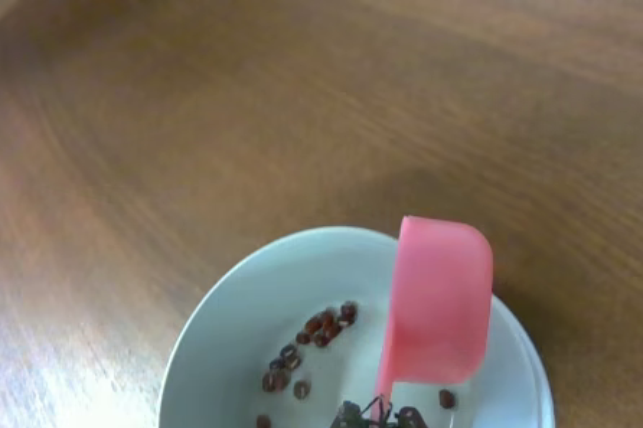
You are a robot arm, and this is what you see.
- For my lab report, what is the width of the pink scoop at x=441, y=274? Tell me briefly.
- Approximately 2.4 cm.
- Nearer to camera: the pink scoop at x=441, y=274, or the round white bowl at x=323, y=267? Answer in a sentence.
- That's the pink scoop.
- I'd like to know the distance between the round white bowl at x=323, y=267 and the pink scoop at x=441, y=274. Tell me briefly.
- Roughly 9.8 cm.
